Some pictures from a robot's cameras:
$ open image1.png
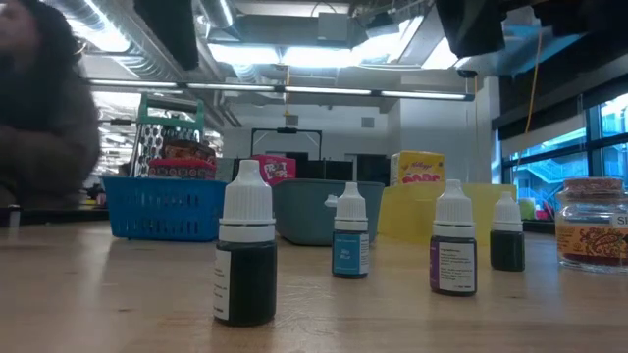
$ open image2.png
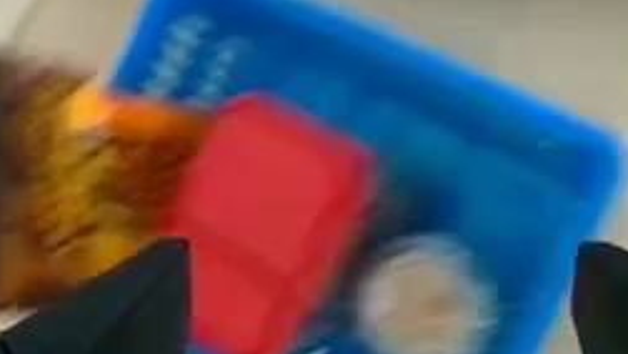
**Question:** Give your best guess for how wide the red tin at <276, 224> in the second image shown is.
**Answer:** 4.7cm

